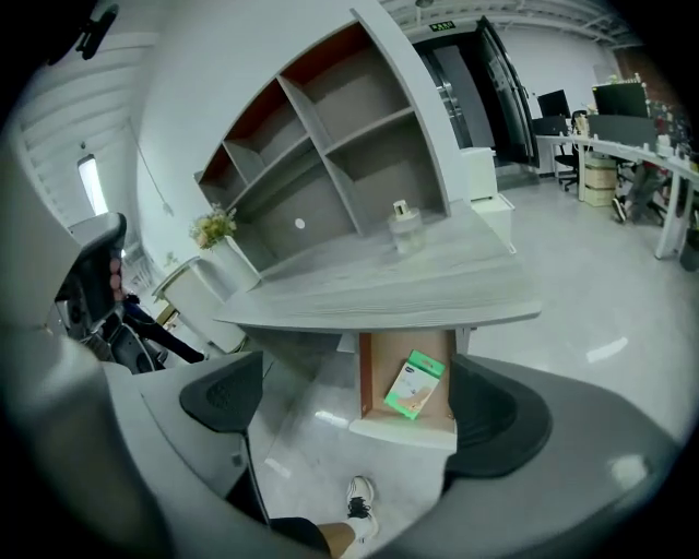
Prompt: In terms of distance from the camera, by what margin does pixel 249,344 exceed pixel 271,230, in cm?
Response: 40.2cm.

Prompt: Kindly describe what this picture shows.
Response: The picture shows a wide-angle view of an office in which a grey desk with built-in shelves holds a vase of flowers and a clear bottle, above an open drawer containing a green and white box.

Prompt: Taking the box at 414,384 as the closer one, how much farther is pixel 208,191, in cm?
Response: 30.9cm.

Prompt: I'd like the distance from the camera to pixel 286,244. I need it in cm.
Response: 77.6cm.

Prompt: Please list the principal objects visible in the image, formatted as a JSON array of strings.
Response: ["desk", "shelving unit", "open drawer", "green and white box", "clear bottle", "vase with flowers", "shoe", "computer monitor", "door"]

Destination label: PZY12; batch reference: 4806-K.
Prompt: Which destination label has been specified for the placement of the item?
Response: The specified destination label is PZY12.

